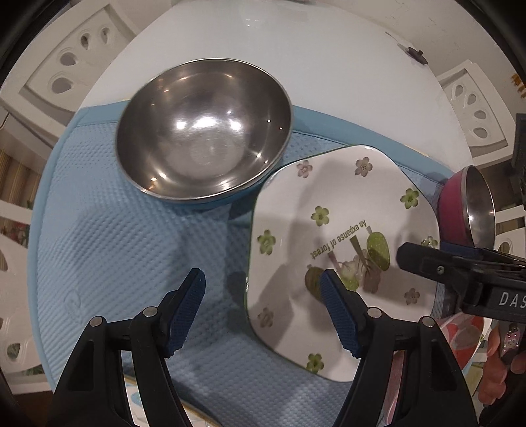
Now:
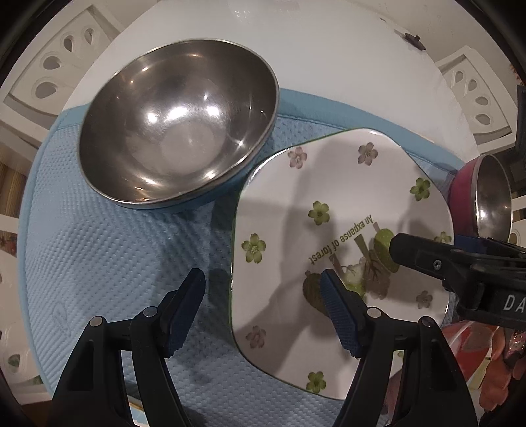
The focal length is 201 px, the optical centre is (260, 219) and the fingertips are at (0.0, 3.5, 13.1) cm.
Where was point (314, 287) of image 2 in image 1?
[315, 280]
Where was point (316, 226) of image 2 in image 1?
[317, 227]
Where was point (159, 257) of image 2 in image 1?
[181, 249]
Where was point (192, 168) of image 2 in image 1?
[214, 173]
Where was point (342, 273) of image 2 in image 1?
[339, 268]
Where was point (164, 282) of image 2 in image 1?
[178, 275]
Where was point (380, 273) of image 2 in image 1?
[372, 270]
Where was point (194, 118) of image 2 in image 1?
[217, 129]
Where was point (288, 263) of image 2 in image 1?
[293, 256]
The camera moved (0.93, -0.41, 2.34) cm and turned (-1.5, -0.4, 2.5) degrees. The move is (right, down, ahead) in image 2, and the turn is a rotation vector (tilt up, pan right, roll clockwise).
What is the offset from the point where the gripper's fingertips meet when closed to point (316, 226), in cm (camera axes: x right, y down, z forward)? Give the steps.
Same point in image 1: (317, 227)
Lens distortion: small
Without the rotation = (317, 227) rotated by (1.5, 0.4, -2.5) degrees = (319, 219)
Shift in y = 219 - 226 = -7 px, too small to triangulate
Depth: about 12.8 cm
Right of the camera = (x - centre x) * depth / focal length = (316 - 260) * 12.8 / 201 = 3.6 cm
Down from the camera = (y - centre y) * depth / focal length = (226 - 219) * 12.8 / 201 = 0.4 cm
Offset = (right, down, depth) - fingertips = (3.6, 0.4, 12.8) - (0.0, 3.5, 13.1) = (3.6, -3.1, -0.3) cm
Is that point where the fingertips would close? no
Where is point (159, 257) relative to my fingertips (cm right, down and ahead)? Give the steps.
Same point in image 1: (181, 249)
Lens distortion: too large to triangulate
Depth: about 12.3 cm
Right of the camera: about -6.8 cm
Down from the camera: about 2.6 cm
Offset = (right, down, depth) - fingertips = (-6.8, 2.6, 12.3) - (0.0, 3.5, 13.1) = (-6.8, -0.9, -0.8) cm
Is that point where the fingertips would close? no
